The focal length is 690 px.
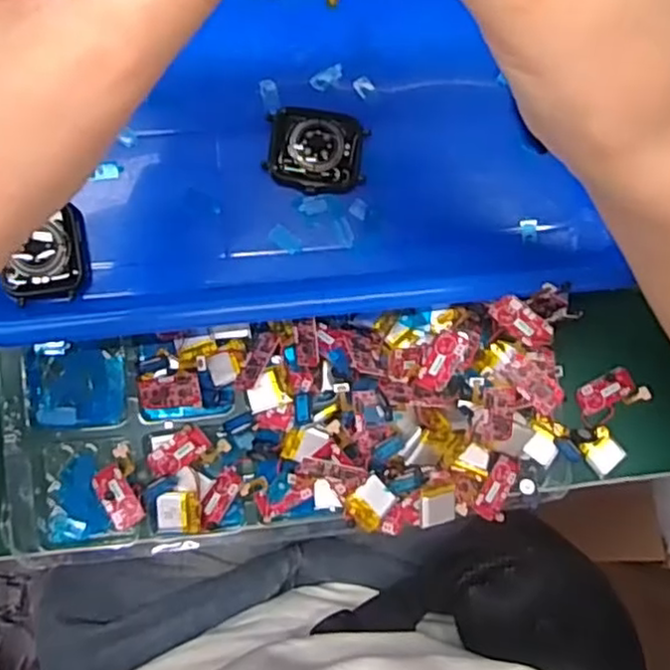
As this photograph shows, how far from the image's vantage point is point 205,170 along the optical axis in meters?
0.326

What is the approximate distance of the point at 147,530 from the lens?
32.1cm

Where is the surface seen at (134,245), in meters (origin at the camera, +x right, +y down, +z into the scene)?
(-0.094, -0.042, 0.324)

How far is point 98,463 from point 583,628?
0.963 feet

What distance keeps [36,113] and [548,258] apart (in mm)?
251

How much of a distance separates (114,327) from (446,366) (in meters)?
0.153

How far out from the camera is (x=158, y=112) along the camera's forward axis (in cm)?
32.2

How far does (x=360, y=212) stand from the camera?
0.327 meters

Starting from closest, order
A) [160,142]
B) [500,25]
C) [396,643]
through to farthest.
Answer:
[500,25]
[160,142]
[396,643]

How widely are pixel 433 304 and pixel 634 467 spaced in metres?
0.133

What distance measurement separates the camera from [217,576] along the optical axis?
0.458 meters

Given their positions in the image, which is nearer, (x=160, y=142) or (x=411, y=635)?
(x=160, y=142)

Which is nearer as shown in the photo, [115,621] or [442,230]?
[442,230]

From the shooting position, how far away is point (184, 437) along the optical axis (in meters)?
0.315

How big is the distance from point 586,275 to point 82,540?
26.7 cm

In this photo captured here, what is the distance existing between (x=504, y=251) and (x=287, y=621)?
0.276 meters

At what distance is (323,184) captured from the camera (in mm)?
318

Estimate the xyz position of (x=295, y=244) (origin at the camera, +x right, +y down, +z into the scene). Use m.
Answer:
(-0.019, -0.043, 0.327)

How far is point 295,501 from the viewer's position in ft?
1.082

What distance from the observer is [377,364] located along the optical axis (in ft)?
1.000

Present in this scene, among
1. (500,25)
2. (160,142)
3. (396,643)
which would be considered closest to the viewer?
(500,25)

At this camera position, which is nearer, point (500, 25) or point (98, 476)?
point (500, 25)

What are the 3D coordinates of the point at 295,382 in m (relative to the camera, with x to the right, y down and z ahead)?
(-0.018, 0.022, 0.320)
